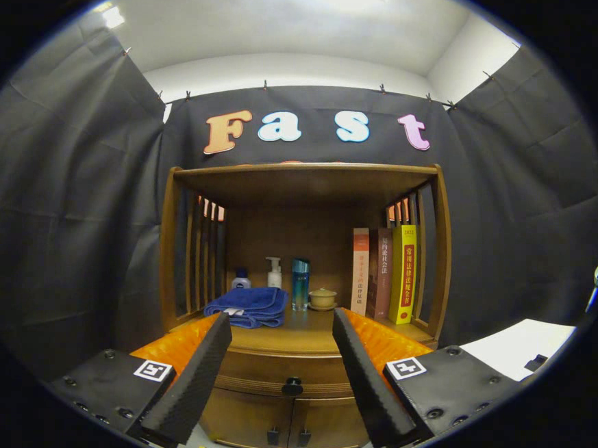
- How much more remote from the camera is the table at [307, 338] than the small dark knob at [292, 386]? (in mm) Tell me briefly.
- Something like 105 millimetres.
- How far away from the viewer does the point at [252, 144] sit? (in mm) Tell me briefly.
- The point at [252, 144] sits about 1130 millimetres away.
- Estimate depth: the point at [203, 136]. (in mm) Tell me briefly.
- Roughly 1144 millimetres from the viewpoint.
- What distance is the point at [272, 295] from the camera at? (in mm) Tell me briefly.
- Around 548 millimetres.
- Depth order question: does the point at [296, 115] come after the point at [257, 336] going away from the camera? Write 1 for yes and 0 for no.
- 1
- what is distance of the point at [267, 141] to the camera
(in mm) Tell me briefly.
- About 1135 millimetres from the camera.
